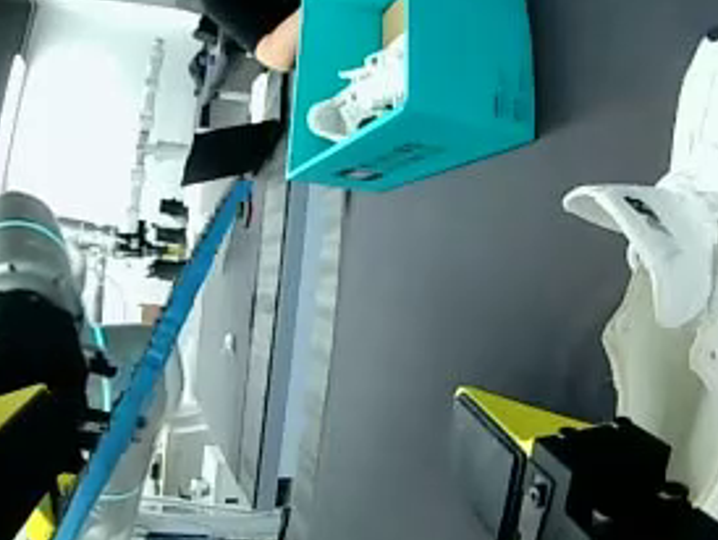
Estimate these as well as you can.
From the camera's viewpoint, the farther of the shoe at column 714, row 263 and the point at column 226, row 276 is the point at column 226, row 276.
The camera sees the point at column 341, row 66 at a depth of 0.77 meters.
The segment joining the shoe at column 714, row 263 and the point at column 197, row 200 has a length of 2.13 meters.
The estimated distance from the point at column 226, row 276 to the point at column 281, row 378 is 0.80 meters.
